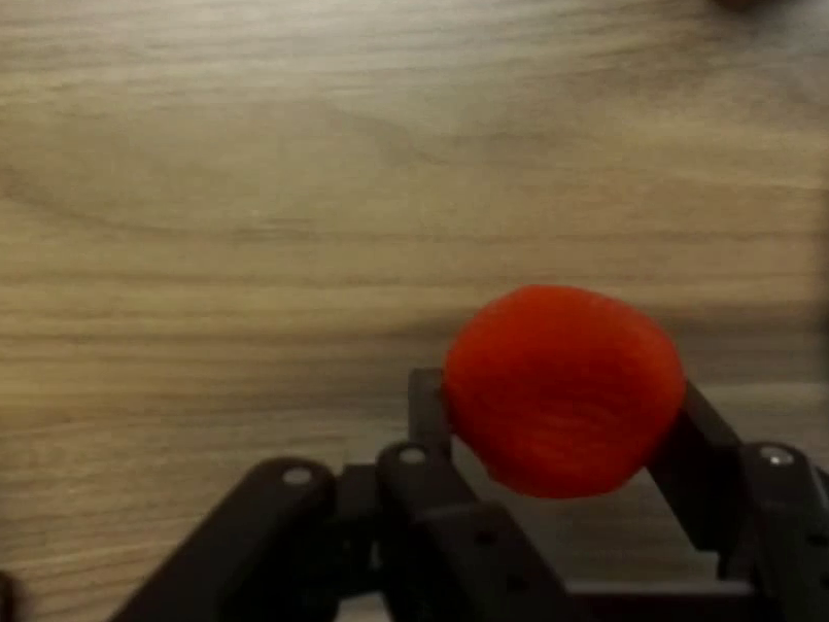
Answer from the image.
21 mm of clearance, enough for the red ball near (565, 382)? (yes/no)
No.

